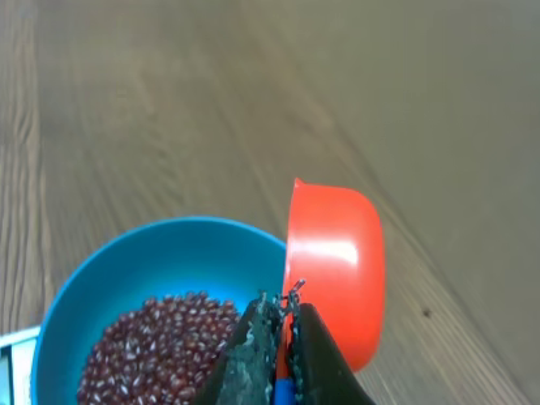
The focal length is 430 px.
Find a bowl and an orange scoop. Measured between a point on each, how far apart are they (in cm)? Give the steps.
Bowl: pixel (181, 255), depth ≈ 29.6 cm
Orange scoop: pixel (326, 265), depth ≈ 11.3 cm
Difference in the image plane ≈ 9.3 cm
Depth difference = 29.6 − 11.3 = 18.3 cm
Distance = √(difference in the image plane² + depth difference²) = √(9.3² + 18.3²) = 20.5 cm
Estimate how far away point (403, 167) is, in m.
0.512
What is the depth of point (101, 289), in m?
0.257
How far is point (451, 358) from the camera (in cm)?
39.5
